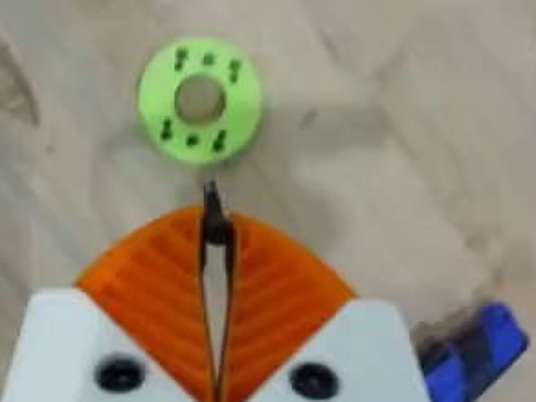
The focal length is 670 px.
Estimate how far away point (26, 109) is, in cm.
49.4
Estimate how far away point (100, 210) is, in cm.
50.8
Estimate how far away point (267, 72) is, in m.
0.497
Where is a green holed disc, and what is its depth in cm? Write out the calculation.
Position in the image: (199, 79)
Opposite edges: (200, 37), (200, 166)
Apparent size = 166 − 37 = 129 px
Physical size ≈ 9.2 cm
Distance = focal length × physical size ÷ apparent size = 670 × 9.2 ÷ 129 = 47.8 cm
